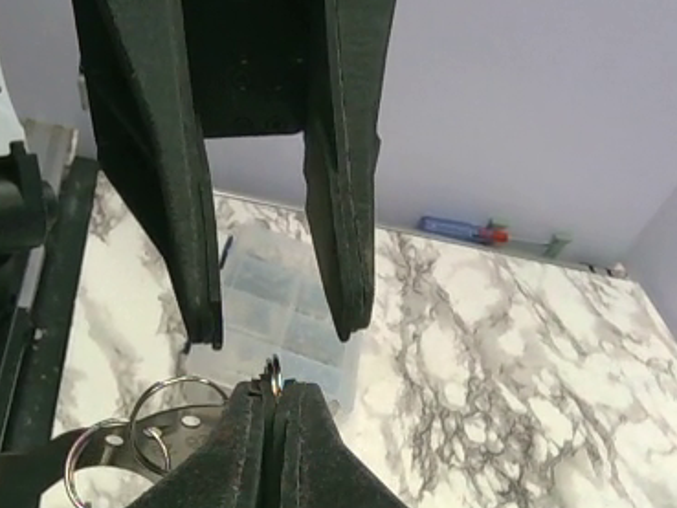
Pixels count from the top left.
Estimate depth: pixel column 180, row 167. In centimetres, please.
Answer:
14.3 cm.
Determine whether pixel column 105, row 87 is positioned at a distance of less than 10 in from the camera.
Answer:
yes
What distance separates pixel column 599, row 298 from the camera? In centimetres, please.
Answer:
Around 90.5 cm.
